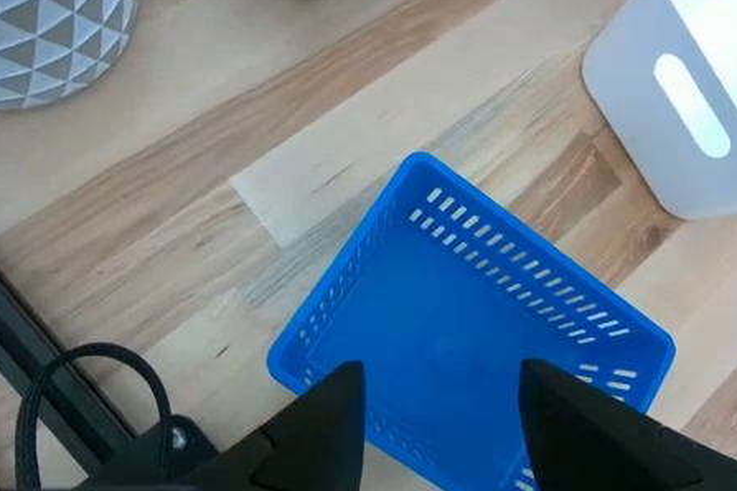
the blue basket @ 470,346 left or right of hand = right
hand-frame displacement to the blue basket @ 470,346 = 1.2 inches right, 2.7 inches down, 6.3 inches forward
